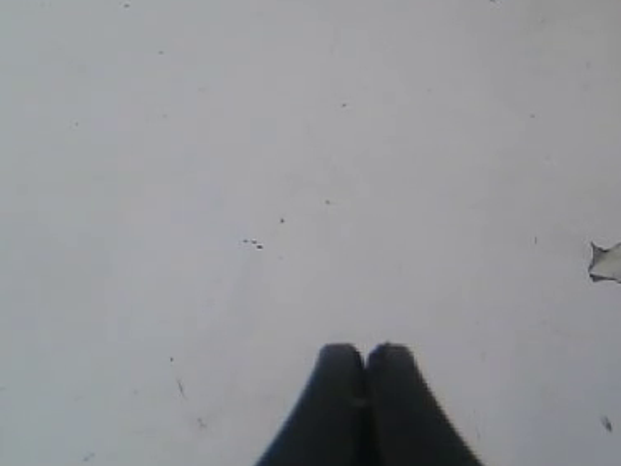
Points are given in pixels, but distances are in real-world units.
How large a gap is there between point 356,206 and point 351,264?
3.1 centimetres

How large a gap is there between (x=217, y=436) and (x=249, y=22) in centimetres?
24.6

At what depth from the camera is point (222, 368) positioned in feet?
0.871

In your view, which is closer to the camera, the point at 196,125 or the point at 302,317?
the point at 302,317

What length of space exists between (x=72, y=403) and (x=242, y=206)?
0.099 meters

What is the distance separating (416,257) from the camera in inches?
11.57

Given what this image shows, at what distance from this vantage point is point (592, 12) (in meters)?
0.406

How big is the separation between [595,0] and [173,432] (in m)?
0.308

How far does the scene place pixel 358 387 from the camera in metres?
0.102

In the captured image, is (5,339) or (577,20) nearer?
(5,339)

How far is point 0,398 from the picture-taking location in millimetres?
265

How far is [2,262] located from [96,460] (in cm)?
10.0

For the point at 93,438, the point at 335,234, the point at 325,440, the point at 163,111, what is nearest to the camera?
the point at 325,440

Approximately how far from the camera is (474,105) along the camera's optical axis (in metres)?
0.358

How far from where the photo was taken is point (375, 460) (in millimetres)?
91

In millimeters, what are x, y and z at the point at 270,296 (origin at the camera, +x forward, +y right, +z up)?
(286, -14, -22)

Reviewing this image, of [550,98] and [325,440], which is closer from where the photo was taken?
[325,440]

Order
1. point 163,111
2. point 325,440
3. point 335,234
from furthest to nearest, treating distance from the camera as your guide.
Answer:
point 163,111 > point 335,234 > point 325,440

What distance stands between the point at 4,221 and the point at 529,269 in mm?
202

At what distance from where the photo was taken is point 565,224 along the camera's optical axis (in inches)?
11.82

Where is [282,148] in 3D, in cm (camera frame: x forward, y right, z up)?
(34.6, -1.2, 3.6)

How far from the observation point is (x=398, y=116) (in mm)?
356

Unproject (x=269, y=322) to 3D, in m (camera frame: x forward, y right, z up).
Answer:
(0.278, -0.014, -0.030)
